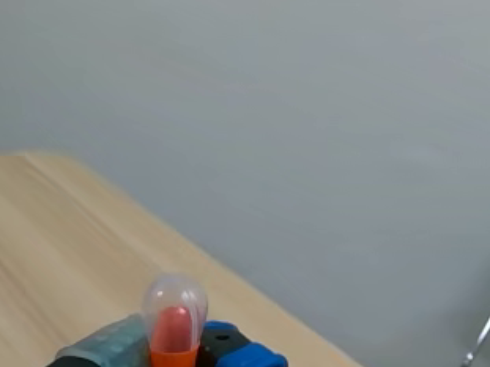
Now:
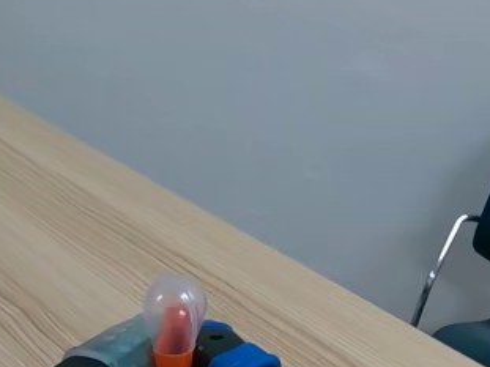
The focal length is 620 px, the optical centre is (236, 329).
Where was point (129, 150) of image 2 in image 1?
[196, 214]
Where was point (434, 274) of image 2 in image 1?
[471, 356]
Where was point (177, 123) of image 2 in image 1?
[242, 194]
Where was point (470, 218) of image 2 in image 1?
out of view
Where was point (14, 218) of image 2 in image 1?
[99, 292]
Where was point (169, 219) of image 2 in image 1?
[231, 301]
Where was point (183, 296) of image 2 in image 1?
moved
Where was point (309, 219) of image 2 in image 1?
[358, 291]
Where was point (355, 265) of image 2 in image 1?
[398, 337]
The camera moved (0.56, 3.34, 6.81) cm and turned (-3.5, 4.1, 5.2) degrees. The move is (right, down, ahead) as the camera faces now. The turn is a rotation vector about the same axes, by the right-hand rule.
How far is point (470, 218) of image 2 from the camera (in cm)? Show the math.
In image 1: out of view, so can't triangulate
Depth ≈ 89.2 cm
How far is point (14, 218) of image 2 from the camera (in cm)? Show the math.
In image 1: (99, 292)
Lens distortion: small
Without the rotation = (99, 292) rotated by (3.5, -4.1, -5.2) degrees = (46, 268)
Parallax in y = 268 − 218 = 50 px
Pixels from centre = 268 − 329 = -61 px
Depth = (focal length × move down − pixels from centre × move ahead) / parallax = (620 × 3.34 − (-61) × 6.81) / 50 = (2070.8 − (-415.41)) / 50 = 2486.21 / 50 = 49.7 cm
